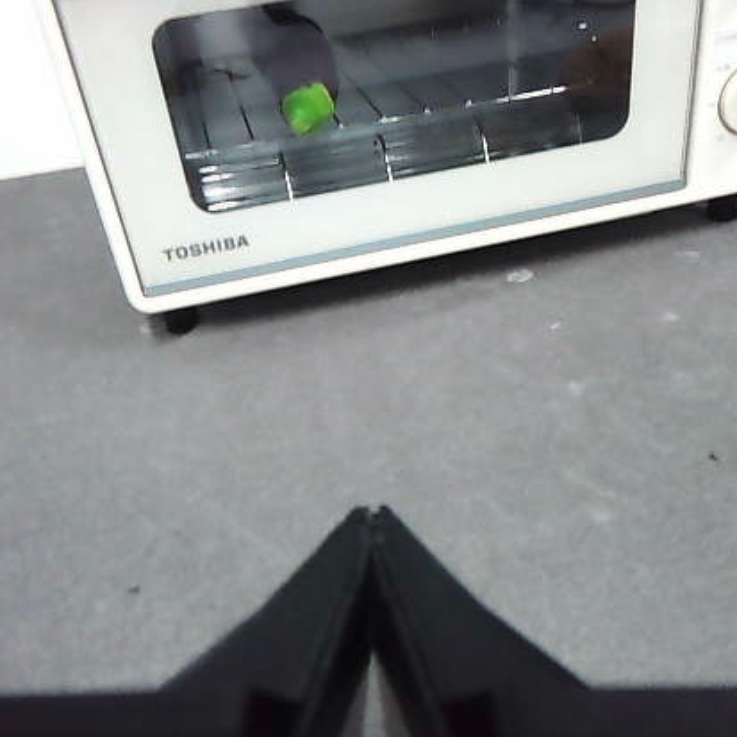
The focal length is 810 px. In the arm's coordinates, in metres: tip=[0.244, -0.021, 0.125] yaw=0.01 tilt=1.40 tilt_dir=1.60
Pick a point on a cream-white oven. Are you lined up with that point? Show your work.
Cream-white oven: at (304, 111)
Going straight down, the gripper lands: below the picture
Offset right in the picture ≈ -0.032 m
Offset up in the picture ≈ 0.298 m
Picture right, in the arm's axes = (cos(yaw), sin(yaw)) = (cos(0.01), sin(0.01)) = (1.000, 0.010)
Picture up, in the arm's axes = (-sin(yaw), cos(yaw)) = (-0.010, 1.000)
Move = offset right · picture right + offset up · picture up = -0.032 · (1.000, 0.010) + 0.298 · (-0.010, 1.000) = (-0.035, 0.298) m
Target = tip + move = (0.244, -0.021) + (-0.035, 0.298) = (0.209, 0.277) m
Distance to move = √((-0.035)² + 0.298²) = 0.300 m
Lined up (within 0.02 m)? 0.300 ≥ 0.02, so no
